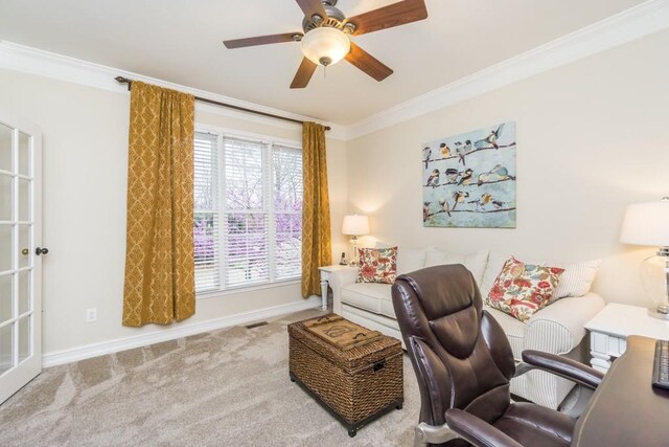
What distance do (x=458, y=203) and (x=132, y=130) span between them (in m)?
3.31

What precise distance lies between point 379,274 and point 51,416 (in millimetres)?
2787

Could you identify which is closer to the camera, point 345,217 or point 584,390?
point 584,390

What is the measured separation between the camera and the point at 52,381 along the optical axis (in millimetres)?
2379

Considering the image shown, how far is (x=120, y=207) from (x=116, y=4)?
1716 mm

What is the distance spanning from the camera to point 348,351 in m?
1.86

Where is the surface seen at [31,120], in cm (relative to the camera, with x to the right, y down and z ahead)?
(-251, -85, 258)

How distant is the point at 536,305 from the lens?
218cm

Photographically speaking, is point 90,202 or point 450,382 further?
point 90,202

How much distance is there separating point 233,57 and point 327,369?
261 cm

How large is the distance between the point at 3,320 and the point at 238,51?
8.71ft

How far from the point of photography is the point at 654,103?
213cm

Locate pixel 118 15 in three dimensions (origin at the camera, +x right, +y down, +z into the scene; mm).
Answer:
(-1501, -1446, 2160)

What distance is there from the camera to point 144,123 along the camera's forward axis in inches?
118

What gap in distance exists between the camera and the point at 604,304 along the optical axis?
2316mm

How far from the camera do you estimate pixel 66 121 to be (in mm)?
2754

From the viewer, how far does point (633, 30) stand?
2.19 m

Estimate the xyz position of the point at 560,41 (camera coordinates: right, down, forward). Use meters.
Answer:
(1.80, -1.45, 2.47)

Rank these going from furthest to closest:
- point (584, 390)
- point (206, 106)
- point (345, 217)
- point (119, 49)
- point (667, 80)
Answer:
point (345, 217) > point (206, 106) > point (119, 49) > point (667, 80) > point (584, 390)

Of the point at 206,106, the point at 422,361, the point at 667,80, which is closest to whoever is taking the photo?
the point at 422,361

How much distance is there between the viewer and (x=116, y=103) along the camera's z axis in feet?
9.78

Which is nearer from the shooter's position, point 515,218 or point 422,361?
point 422,361

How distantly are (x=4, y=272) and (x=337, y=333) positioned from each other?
2363mm
